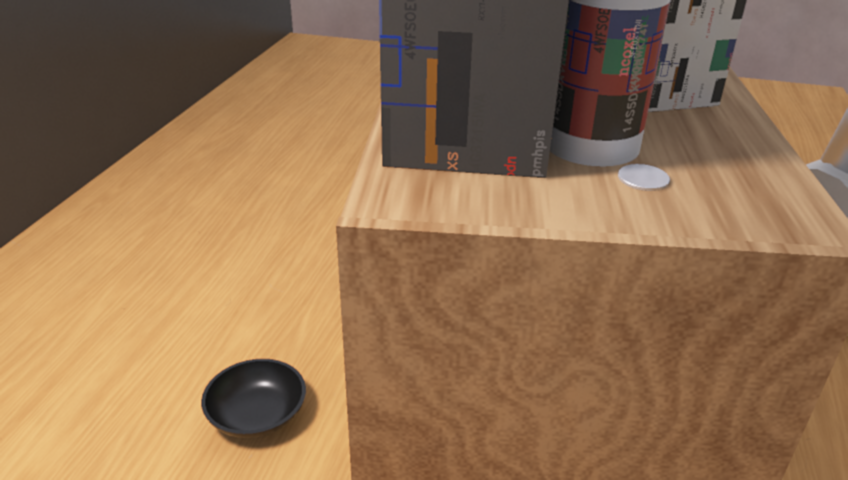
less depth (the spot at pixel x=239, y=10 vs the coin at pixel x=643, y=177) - The coin at pixel x=643, y=177.
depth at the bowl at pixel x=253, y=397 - 23 inches.
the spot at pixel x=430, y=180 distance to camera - 14 inches.
